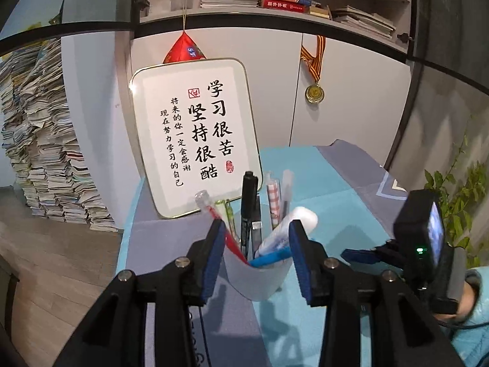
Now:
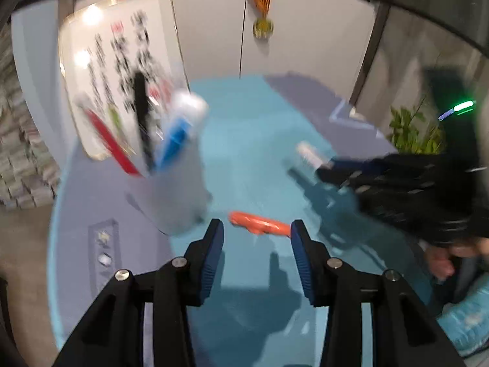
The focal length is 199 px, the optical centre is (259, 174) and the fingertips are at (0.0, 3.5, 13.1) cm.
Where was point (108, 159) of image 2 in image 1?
[179, 221]
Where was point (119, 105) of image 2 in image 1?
[196, 174]
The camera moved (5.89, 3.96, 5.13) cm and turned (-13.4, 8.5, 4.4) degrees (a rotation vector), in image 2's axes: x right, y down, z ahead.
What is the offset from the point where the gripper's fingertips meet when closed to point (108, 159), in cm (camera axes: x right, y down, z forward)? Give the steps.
Same point in image 1: (179, 221)
Lens distortion: too large to triangulate
Estimated depth ≈ 22.9 cm
Right of the camera ≈ -22.2 cm
Down from the camera ≈ -2.3 cm
From the fingertips = (right, down, depth) − fingertips = (-22.2, -2.3, 22.9) − (0.0, 3.5, 13.1) = (-22.2, -5.8, 9.8) cm
If I closed now, would that point be between the fingertips? no
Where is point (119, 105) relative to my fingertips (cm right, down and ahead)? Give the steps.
Same point in image 1: (196, 174)
Lens distortion: too large to triangulate
Estimated depth ≈ 22.3 cm
Right of the camera ≈ -20.4 cm
Down from the camera ≈ -10.1 cm
From the fingertips = (right, down, depth) − fingertips = (-20.4, -10.1, 22.3) − (0.0, 3.5, 13.1) = (-20.4, -13.6, 9.2) cm
If I closed now, would that point be between the fingertips? no
